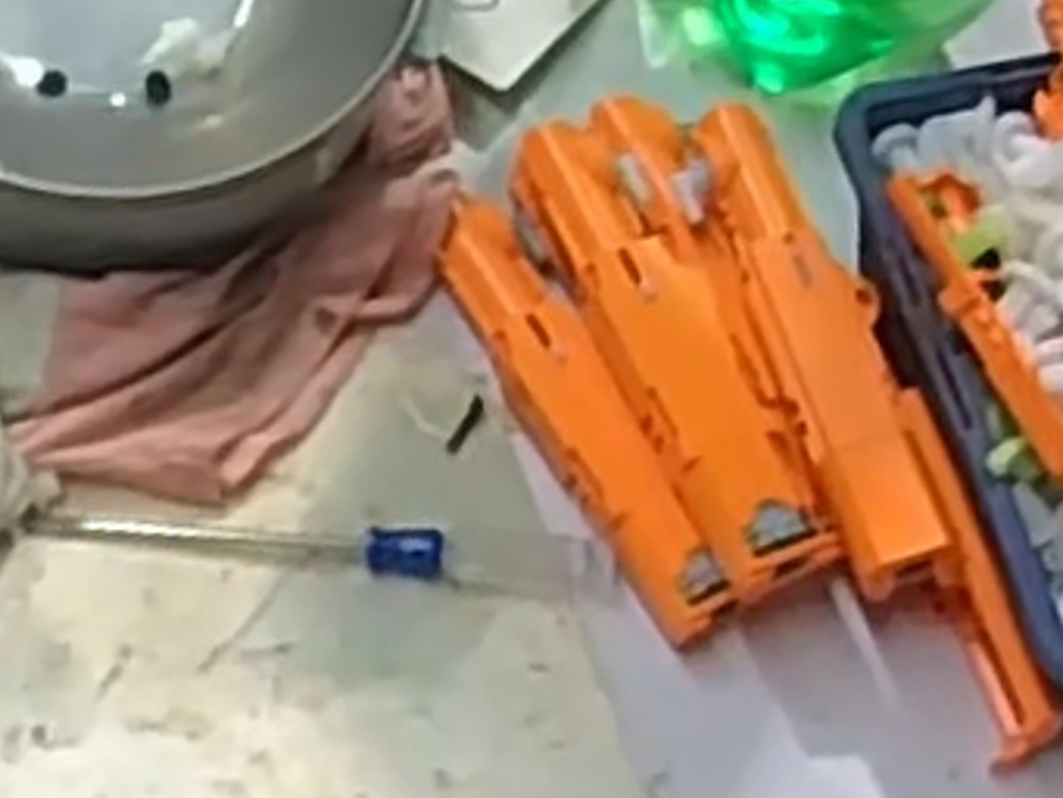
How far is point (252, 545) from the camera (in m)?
0.443
